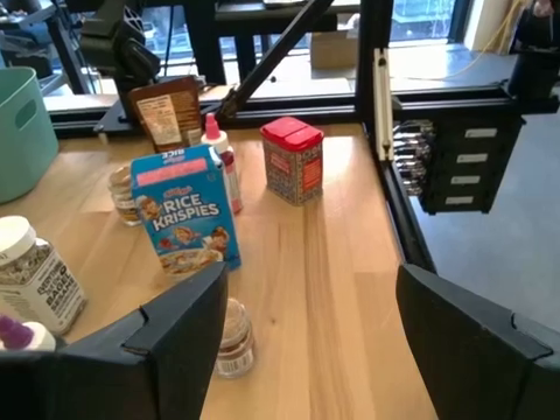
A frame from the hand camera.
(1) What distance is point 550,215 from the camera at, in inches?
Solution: 62.5 in.
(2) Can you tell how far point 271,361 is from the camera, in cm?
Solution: 30.6 cm.
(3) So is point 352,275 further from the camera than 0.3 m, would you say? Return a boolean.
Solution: True
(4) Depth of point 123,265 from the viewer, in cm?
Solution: 39.9 cm.
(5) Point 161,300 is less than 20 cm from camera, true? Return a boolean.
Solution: True
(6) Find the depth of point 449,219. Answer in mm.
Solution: 1597 mm.
